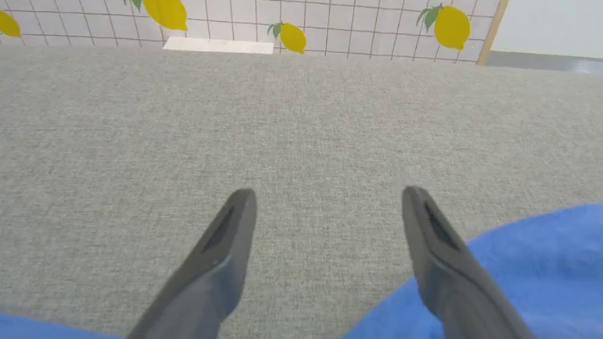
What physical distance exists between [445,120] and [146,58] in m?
0.23

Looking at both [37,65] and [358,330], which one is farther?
[37,65]

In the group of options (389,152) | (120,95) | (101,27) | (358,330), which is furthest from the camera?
(101,27)

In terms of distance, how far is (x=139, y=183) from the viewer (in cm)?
19.1

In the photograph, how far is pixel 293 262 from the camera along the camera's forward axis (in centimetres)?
16.0

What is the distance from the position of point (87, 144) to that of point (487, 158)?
8.91 inches

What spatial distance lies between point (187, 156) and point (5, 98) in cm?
14.6

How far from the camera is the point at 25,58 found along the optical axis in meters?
0.30

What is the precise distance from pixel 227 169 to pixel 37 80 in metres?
0.17

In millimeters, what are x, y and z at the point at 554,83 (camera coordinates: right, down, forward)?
(213, -72, 311)

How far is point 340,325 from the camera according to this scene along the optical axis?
0.462ft

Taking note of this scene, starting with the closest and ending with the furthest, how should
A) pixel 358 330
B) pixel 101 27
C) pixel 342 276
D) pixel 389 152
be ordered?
1. pixel 358 330
2. pixel 342 276
3. pixel 389 152
4. pixel 101 27

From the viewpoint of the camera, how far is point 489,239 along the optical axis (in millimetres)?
158

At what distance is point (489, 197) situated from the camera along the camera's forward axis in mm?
194

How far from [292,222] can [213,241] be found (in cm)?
8.6

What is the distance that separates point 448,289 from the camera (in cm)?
7.6

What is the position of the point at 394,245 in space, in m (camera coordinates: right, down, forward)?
(0.041, 0.034, 0.168)

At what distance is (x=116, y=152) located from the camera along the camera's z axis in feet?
0.68

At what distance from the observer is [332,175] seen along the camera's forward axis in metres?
0.20

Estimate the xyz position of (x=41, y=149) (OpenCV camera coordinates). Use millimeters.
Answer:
(-142, -11, 210)

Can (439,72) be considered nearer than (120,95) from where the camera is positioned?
No

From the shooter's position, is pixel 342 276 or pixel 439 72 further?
pixel 439 72

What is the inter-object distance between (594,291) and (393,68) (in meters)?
0.21
